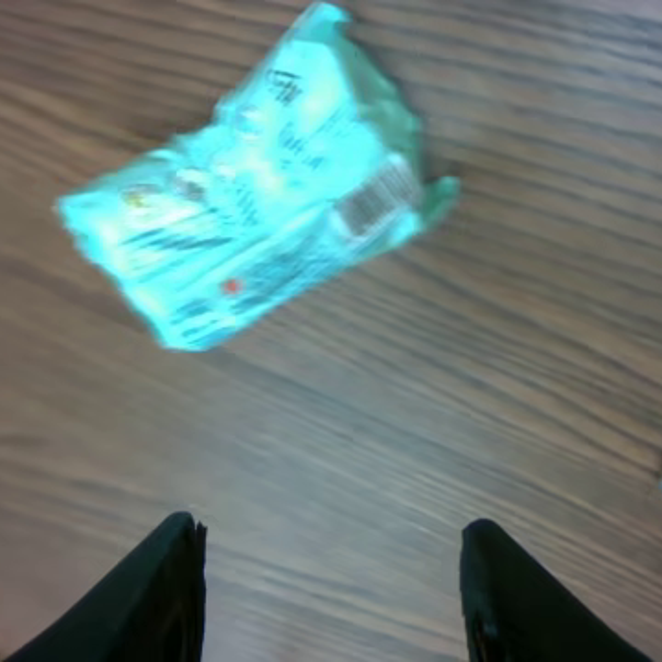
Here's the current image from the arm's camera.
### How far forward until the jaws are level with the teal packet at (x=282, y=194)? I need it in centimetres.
10.7 centimetres

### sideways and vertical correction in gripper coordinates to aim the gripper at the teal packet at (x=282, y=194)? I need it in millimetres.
Left 20 millimetres, up 34 millimetres

